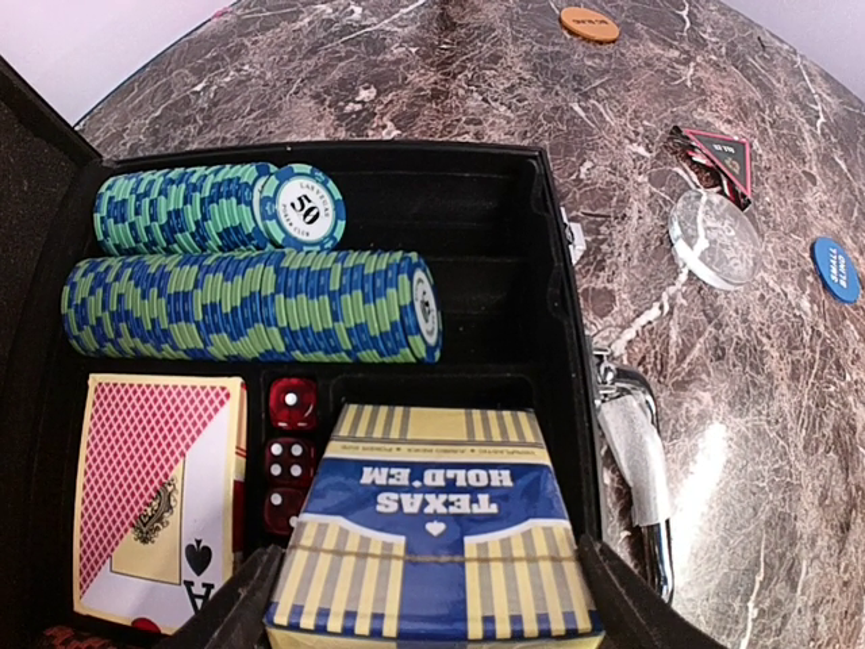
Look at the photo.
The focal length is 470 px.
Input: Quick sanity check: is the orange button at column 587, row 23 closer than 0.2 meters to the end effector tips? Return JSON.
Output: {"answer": false}
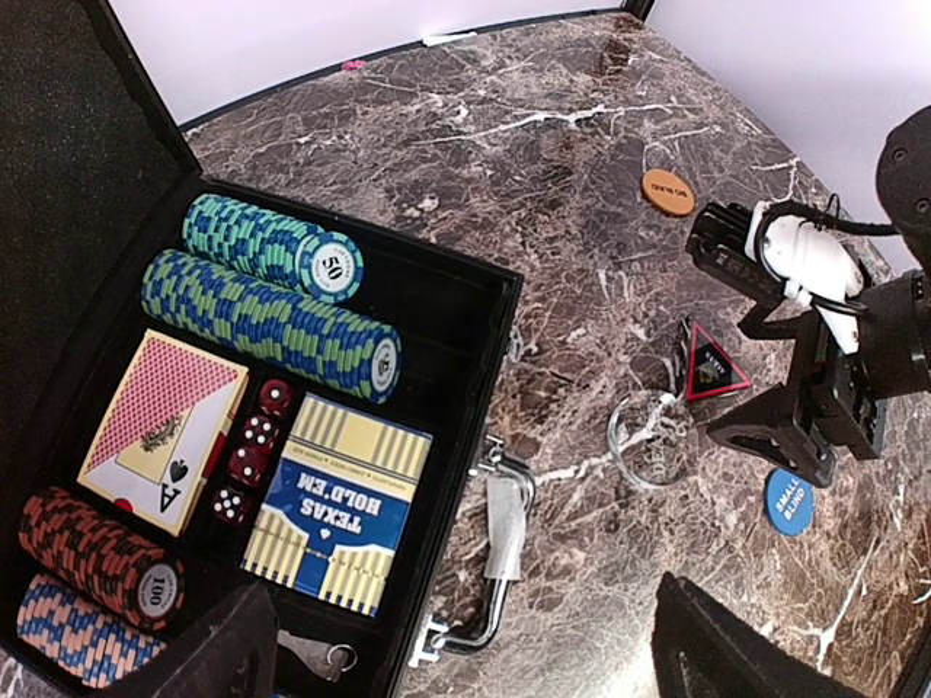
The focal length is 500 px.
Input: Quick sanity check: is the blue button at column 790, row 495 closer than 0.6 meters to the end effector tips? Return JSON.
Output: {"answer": true}
